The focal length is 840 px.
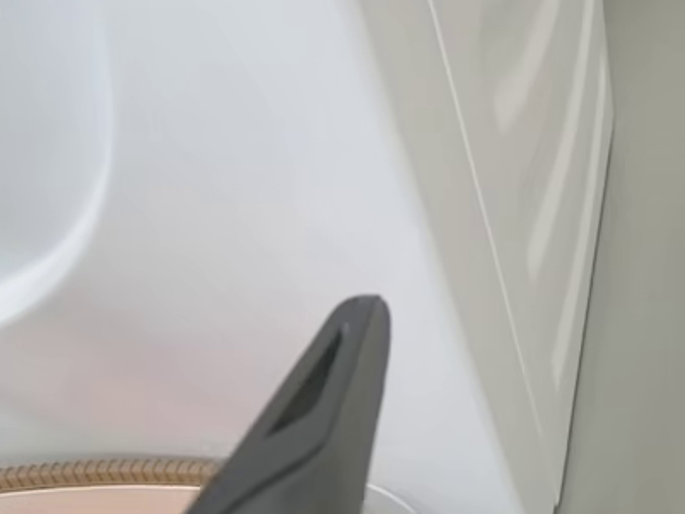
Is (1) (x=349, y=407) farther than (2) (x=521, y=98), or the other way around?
(2) (x=521, y=98)

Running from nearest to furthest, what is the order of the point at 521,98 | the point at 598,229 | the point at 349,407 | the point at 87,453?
the point at 349,407 < the point at 521,98 < the point at 87,453 < the point at 598,229

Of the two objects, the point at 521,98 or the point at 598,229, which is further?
the point at 598,229

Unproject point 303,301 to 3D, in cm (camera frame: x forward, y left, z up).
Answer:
(30.5, 1.3, -1.5)

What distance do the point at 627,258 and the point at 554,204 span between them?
0.18 m

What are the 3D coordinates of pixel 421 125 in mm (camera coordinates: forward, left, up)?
(249, -23, 39)

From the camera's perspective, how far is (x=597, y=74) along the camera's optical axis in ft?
1.82

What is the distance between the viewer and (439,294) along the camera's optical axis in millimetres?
281

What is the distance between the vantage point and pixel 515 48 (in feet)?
1.11

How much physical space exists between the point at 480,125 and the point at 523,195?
7.2 cm

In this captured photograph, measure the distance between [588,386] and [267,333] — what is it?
10.61 inches

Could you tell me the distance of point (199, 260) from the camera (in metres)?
0.30

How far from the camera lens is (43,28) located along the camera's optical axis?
26.8 centimetres

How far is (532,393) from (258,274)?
0.513 feet

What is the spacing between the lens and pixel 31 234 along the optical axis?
1.159 ft

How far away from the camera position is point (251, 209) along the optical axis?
275 millimetres

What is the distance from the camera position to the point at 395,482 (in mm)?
392

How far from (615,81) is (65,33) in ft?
1.83

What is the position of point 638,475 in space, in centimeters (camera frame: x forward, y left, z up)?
(47.2, -16.8, -12.7)

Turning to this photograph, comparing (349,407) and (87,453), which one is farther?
(87,453)

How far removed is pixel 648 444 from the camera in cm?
48.3

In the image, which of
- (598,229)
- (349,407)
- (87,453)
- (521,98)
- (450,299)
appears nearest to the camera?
(349,407)
